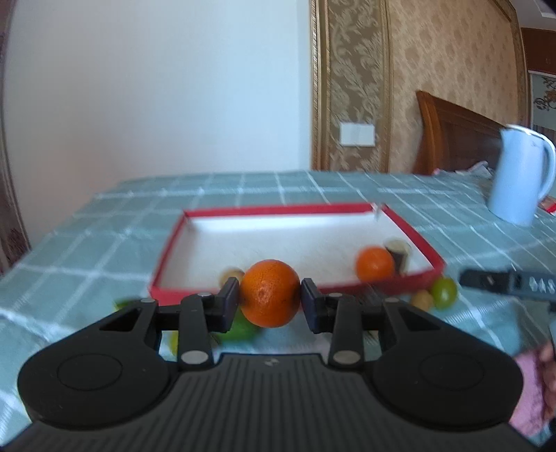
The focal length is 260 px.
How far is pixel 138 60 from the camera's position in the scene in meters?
0.69

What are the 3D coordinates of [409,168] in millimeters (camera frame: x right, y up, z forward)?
(723, 272, 1198)

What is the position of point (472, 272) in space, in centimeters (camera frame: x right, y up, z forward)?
(17.5, -4.5, 17.1)

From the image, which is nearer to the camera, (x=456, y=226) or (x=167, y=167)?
(x=456, y=226)

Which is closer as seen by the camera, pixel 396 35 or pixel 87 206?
pixel 87 206

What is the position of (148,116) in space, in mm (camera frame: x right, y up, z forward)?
(-424, 360, 773)

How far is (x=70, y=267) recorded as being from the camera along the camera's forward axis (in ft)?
0.93

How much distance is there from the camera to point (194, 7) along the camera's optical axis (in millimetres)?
668

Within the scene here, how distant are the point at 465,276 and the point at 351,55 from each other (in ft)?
3.17

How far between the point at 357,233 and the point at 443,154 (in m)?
1.08

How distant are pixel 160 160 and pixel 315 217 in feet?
2.21

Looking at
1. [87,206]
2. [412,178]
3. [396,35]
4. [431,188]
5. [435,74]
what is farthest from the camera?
[435,74]

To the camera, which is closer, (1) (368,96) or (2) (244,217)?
(2) (244,217)

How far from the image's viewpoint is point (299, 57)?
2.813 feet

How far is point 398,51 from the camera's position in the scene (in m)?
0.94

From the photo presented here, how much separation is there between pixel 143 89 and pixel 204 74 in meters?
0.22

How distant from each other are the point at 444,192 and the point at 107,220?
81.6cm

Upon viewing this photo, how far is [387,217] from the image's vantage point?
0.39 meters

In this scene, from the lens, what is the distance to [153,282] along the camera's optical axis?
220mm

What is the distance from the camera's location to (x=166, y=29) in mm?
672

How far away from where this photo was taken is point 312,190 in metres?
0.58

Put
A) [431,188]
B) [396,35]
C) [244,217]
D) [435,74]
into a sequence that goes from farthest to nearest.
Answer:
[435,74]
[396,35]
[431,188]
[244,217]

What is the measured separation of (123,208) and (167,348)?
1.290 feet
